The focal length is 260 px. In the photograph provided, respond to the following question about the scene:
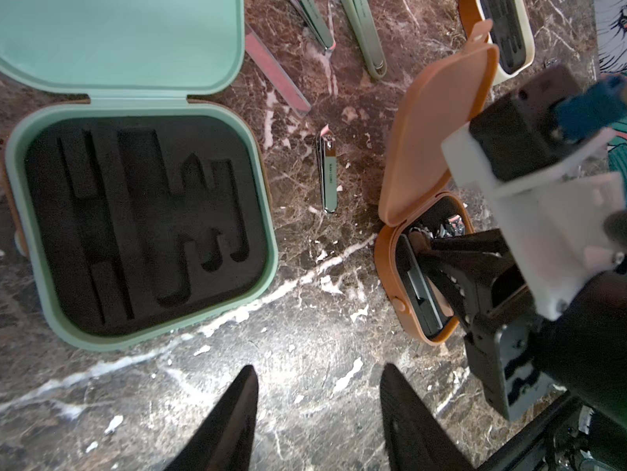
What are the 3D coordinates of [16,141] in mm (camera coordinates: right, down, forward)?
(-123, -37, 110)

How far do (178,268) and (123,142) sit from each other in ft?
0.216

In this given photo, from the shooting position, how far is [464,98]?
0.553ft

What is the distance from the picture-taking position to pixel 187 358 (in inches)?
6.10

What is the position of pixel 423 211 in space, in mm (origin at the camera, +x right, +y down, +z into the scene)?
(92, -19, 219)

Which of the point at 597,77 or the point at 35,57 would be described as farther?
the point at 597,77

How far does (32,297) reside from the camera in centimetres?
12.5

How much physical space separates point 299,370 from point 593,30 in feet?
2.549

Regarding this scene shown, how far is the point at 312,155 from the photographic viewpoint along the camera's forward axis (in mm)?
196

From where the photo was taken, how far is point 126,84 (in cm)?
12.7

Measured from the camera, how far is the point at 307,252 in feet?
0.631

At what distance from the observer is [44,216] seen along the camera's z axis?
4.65 inches

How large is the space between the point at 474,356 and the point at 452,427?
0.175 metres

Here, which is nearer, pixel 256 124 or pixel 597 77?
pixel 256 124

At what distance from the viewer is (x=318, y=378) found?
0.637 feet

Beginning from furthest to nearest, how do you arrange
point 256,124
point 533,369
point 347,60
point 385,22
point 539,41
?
point 539,41 → point 385,22 → point 347,60 → point 256,124 → point 533,369

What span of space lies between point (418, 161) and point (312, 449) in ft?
0.666

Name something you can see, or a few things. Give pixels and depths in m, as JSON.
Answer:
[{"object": "pink file", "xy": [278, 73], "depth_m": 0.185}, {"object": "mint clipper", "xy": [328, 175], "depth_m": 0.193}, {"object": "mint case", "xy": [269, 229], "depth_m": 0.160}]
